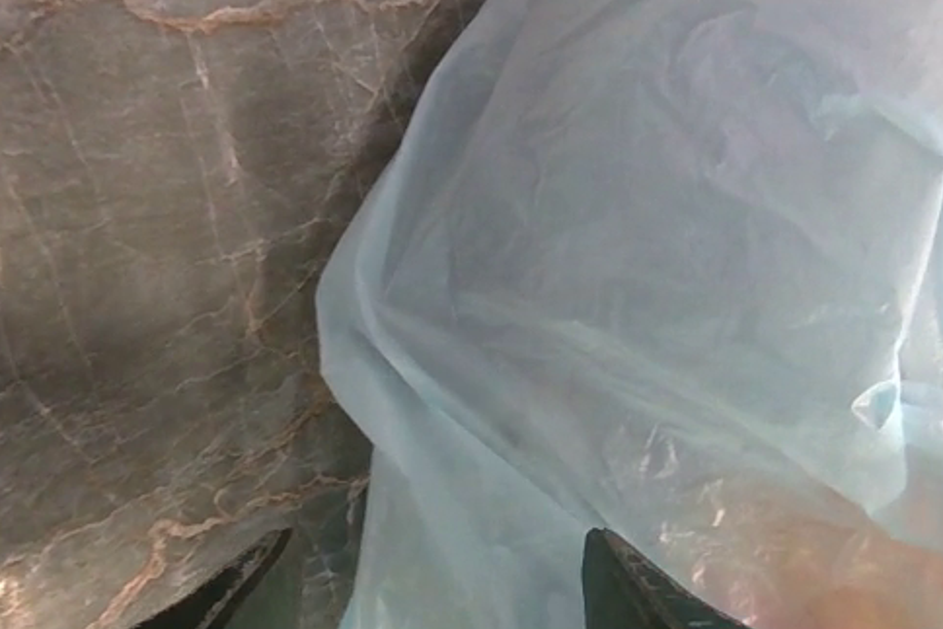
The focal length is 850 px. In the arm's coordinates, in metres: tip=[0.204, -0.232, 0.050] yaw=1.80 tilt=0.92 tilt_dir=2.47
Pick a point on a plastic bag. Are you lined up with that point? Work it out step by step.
Plastic bag: at (745, 293)
Going straight down, the gripper lands at: (373, 516)
Offset right in the picture ≈ 0.042 m
Offset up in the picture ≈ 0.044 m
Picture right, in the arm's axes = (cos(yaw), sin(yaw)) = (cos(1.80), sin(1.80)) = (-0.227, 0.974)
Picture up, in the arm's axes = (-sin(yaw), cos(yaw)) = (-0.974, -0.227)
Move = offset right × picture right + offset up × picture up = 0.042 × (-0.227, 0.974) + 0.044 × (-0.974, -0.227) = (-0.052, 0.031) m
New position = tip + move = (0.204, -0.232) + (-0.052, 0.031) = (0.152, -0.201) m
Distance to move = √((-0.052)² + 0.031²) = 0.061 m
Lined up (within 0.02 m)? 0.061 ≥ 0.02, so no
